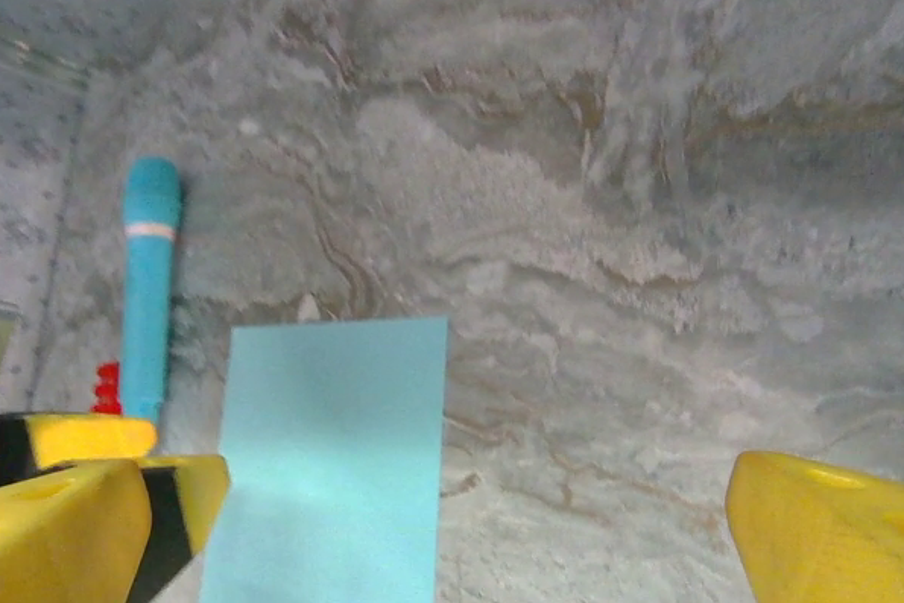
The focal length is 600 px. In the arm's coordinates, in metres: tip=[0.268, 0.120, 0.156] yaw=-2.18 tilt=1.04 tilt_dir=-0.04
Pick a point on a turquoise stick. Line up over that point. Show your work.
Turquoise stick: at (148, 283)
Going straight down, the gripper lands at: (733, 480)
Offset right in the picture ≈ -0.393 m
Offset up in the picture ≈ 0.154 m
Picture right, in the arm's axes = (cos(yaw), sin(yaw)) = (cos(-2.18), sin(-2.18)) = (-0.572, -0.820)
Picture up, in the arm's axes = (-sin(yaw), cos(yaw)) = (0.820, -0.572)
Move = offset right * picture right + offset up * picture up = -0.393 * (-0.572, -0.820) + 0.154 * (0.820, -0.572) = (0.351, 0.234) m
Target = tip + move = (0.268, 0.120) + (0.351, 0.234) = (0.619, 0.354) m
Distance to move = sqrt(0.351^2 + 0.234^2) = 0.422 m
Already lined up (within 0.02 m)? 0.422 >= 0.02, so no
